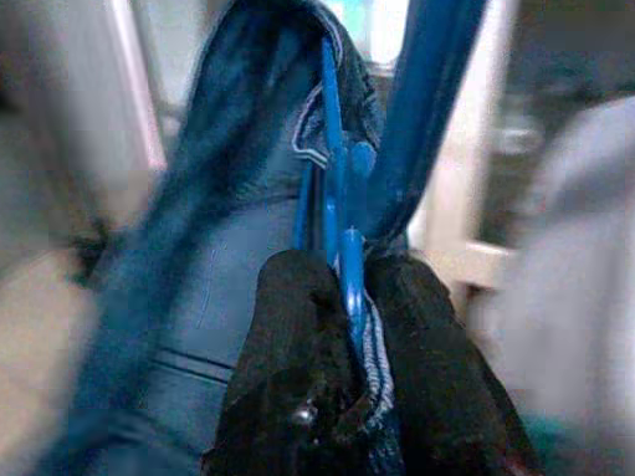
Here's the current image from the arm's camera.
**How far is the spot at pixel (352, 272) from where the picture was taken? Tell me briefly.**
Measured from the camera, the spot at pixel (352, 272) is 0.081 m away.

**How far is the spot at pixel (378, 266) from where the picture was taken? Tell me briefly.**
Measured from the camera, the spot at pixel (378, 266) is 0.085 m away.

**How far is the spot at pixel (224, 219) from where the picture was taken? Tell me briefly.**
Measured from the camera, the spot at pixel (224, 219) is 0.185 m away.

